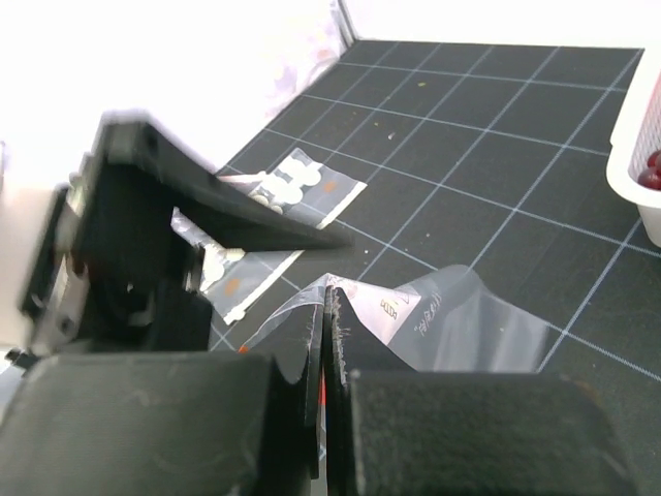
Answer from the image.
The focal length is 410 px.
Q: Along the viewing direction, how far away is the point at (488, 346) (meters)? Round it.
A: Approximately 0.37 m
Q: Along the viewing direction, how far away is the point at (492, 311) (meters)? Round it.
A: Approximately 0.39 m
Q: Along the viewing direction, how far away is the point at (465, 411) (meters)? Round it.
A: Approximately 0.03 m
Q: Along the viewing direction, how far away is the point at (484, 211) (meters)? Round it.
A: Approximately 0.47 m
